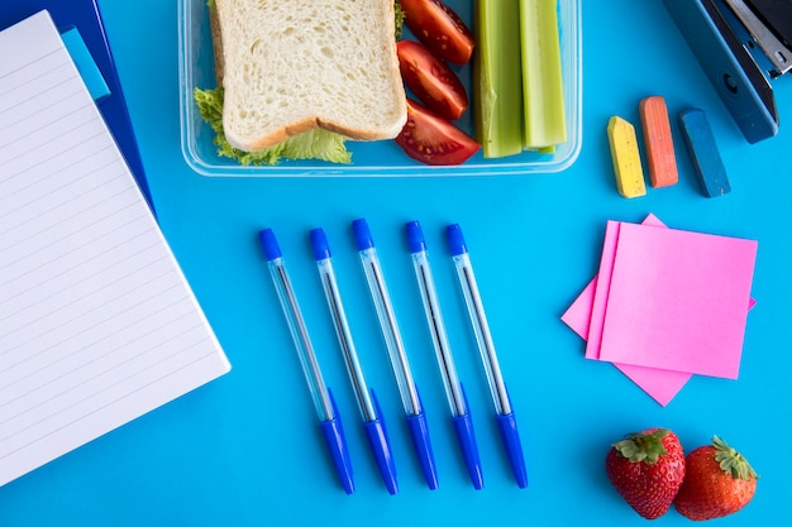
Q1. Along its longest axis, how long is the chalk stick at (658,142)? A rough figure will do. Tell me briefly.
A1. It measures roughly 5 cm.

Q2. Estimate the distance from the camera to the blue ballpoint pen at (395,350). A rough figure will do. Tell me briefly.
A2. Maybe 64 cm.

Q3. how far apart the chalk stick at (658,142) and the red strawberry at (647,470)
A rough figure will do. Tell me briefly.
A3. Just about 17 cm.

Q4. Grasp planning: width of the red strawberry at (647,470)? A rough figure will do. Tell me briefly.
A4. That'd be about 4 cm.

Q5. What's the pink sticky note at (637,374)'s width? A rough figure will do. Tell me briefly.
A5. 8 cm

